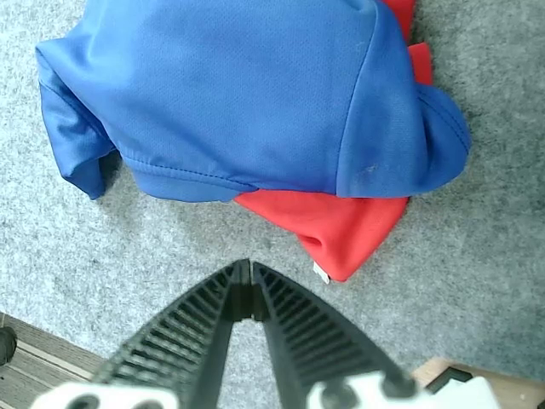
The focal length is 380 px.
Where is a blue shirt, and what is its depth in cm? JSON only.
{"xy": [248, 95], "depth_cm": 19.8}
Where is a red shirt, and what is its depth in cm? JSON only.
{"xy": [341, 230], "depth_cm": 23.6}
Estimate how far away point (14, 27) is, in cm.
35.3
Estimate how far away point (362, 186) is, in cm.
22.0
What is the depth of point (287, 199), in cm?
24.5
